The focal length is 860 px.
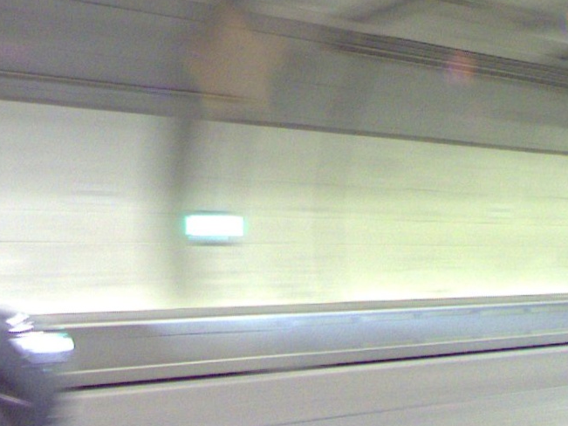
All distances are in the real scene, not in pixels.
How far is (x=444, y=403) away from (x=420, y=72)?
970cm

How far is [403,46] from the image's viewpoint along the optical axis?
15.8m

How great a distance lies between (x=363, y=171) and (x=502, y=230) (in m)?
4.42

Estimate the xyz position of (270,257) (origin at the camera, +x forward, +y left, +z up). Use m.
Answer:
(15.17, 0.28, -0.75)

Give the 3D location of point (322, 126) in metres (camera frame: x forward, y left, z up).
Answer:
(15.67, -0.62, 1.48)

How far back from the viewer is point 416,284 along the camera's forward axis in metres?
17.5

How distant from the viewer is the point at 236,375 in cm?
840

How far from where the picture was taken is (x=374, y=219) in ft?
55.8

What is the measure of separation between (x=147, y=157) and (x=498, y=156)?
28.4 ft

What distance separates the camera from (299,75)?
1479cm

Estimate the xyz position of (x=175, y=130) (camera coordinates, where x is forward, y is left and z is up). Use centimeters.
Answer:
(1367, 174, 127)

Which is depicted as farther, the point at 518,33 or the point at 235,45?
the point at 518,33

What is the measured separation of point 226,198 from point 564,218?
9.69 metres

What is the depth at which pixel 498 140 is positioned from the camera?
19023mm

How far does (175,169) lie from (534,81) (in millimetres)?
8388

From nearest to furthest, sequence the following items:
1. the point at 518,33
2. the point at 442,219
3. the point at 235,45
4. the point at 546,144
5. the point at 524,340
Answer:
the point at 524,340 → the point at 235,45 → the point at 518,33 → the point at 442,219 → the point at 546,144

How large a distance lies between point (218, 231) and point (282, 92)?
249 centimetres

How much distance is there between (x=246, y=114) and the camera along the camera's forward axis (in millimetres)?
14463

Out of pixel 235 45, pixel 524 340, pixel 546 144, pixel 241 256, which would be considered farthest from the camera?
pixel 546 144

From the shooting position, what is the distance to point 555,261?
818 inches

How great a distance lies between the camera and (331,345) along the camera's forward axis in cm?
931

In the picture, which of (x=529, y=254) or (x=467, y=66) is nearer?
(x=467, y=66)
